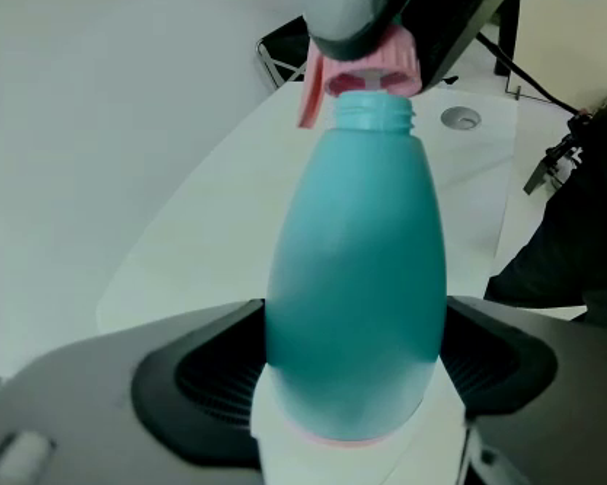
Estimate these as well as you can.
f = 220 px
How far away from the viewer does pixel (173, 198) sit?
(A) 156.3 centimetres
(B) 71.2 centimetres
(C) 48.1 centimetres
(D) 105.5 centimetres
C
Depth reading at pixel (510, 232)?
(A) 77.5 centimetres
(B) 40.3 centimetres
A
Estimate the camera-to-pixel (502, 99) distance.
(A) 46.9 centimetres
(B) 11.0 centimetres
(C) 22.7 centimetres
C
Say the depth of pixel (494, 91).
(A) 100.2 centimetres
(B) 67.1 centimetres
A
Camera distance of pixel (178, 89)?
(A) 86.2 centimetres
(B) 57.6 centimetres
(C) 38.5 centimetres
A
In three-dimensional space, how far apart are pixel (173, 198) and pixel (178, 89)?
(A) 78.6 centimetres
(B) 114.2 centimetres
A
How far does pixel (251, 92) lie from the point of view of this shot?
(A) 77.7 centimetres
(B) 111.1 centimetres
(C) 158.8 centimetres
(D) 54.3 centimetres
B
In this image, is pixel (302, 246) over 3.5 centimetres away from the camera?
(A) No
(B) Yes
B
